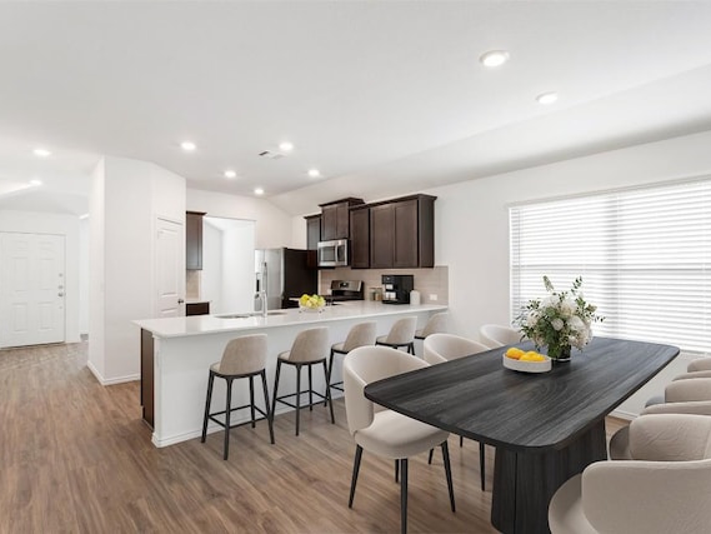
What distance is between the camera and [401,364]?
247cm

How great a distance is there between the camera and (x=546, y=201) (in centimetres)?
433

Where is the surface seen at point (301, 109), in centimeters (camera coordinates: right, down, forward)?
(-45, -132, 330)

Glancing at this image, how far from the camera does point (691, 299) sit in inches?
133

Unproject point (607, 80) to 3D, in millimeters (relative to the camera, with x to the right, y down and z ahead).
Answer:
(1745, -1285, 2664)

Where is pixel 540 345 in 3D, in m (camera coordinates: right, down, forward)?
(1.13, 0.48, 2.37)

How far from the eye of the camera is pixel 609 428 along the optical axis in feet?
11.3

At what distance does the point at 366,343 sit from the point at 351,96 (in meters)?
2.19

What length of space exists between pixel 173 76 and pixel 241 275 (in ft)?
19.2

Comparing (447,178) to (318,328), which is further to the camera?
(447,178)

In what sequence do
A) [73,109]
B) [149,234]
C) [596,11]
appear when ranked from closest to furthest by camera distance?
1. [596,11]
2. [73,109]
3. [149,234]

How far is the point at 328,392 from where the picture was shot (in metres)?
3.82

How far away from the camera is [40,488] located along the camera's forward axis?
2.57 m

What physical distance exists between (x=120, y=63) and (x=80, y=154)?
2.64 m

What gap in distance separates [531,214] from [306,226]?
4153mm

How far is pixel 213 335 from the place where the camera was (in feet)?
11.3

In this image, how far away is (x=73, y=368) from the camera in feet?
18.5

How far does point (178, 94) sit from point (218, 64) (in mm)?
648

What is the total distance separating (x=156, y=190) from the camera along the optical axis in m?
5.15

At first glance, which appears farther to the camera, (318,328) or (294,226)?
(294,226)

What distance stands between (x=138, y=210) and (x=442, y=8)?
440 centimetres

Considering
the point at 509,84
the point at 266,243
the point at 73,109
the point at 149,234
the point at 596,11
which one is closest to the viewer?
the point at 596,11

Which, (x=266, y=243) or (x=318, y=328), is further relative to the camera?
(x=266, y=243)
